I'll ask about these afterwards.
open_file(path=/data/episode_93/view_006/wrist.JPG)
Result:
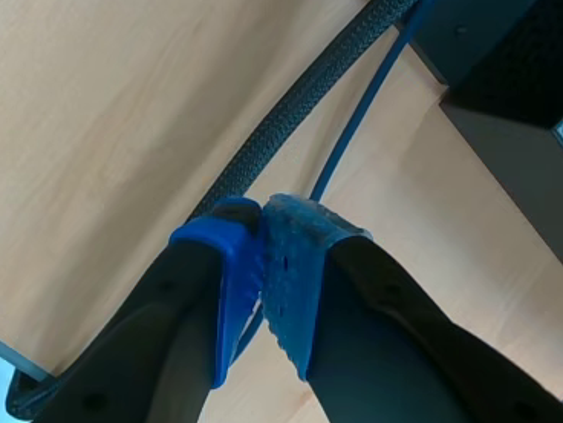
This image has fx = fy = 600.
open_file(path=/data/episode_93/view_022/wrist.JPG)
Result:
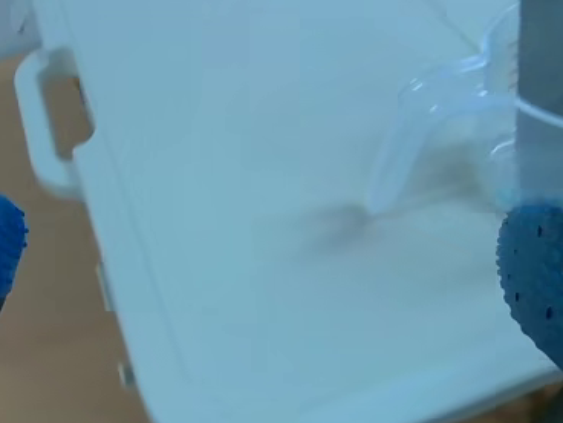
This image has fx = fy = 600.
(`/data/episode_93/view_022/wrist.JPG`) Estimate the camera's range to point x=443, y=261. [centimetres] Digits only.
31.6
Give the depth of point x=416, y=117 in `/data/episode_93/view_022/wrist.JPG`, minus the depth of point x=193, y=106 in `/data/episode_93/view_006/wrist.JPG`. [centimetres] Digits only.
10.1
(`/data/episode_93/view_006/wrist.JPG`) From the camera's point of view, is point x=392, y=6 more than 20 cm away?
Yes.
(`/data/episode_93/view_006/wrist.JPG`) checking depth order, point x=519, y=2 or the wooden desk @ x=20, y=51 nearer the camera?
wooden desk @ x=20, y=51
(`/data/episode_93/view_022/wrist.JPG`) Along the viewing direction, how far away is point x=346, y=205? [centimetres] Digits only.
33.6
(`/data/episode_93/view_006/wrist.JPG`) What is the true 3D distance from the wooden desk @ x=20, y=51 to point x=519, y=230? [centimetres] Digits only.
28.3
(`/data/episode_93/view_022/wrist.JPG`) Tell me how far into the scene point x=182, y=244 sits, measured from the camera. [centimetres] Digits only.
31.8
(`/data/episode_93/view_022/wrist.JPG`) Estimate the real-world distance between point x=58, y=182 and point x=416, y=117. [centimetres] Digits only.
21.9
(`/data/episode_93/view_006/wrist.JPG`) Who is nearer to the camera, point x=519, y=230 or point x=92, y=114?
point x=92, y=114
